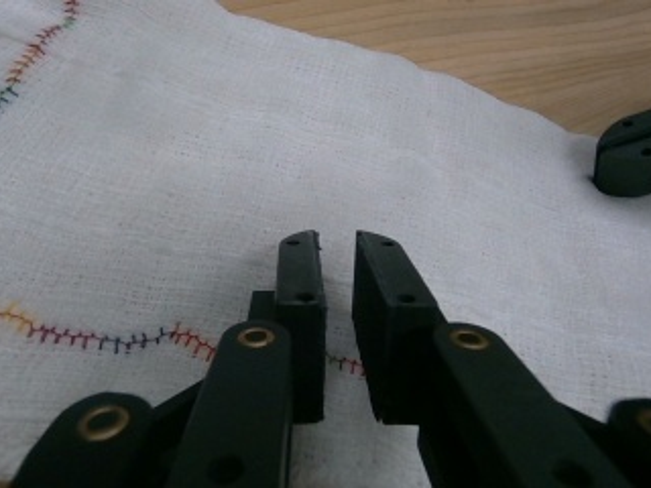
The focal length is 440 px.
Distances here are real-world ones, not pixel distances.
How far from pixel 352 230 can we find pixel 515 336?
50mm

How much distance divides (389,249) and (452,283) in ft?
0.12

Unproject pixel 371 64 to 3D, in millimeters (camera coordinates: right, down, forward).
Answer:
(17, -68, 169)

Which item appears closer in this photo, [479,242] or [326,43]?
[479,242]

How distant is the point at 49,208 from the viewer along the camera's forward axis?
9.5 centimetres

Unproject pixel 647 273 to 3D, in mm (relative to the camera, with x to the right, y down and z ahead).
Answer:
(103, 9, 148)

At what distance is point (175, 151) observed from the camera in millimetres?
114

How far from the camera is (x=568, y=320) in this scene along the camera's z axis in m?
0.13

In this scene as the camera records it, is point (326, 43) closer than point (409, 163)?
No

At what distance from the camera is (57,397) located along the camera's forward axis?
0.08m

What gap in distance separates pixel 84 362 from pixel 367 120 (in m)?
0.11

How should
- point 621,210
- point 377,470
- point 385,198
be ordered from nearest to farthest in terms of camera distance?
point 377,470 < point 385,198 < point 621,210

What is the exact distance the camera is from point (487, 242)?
0.13m

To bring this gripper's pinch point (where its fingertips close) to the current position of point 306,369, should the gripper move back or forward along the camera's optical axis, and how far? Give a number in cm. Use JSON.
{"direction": "back", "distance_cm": 4.0}

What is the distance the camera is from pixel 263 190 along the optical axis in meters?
0.12

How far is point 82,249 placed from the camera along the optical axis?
0.304ft

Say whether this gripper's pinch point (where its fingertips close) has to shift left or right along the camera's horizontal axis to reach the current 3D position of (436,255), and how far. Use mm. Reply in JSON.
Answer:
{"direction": "right", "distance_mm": 29}

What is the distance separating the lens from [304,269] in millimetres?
82

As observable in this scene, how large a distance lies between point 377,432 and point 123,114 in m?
0.10

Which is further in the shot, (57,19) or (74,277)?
(57,19)

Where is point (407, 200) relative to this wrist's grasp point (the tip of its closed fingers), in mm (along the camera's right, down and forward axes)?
(23, -21, 19)

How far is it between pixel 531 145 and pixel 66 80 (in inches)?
6.41

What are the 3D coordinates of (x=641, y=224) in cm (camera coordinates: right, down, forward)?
(11.1, -0.7, 16.3)

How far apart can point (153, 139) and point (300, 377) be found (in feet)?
0.25

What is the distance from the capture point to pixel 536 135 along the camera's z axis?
0.584 ft

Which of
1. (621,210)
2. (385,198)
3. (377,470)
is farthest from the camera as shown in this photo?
(621,210)

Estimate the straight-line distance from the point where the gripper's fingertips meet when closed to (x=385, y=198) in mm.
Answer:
31
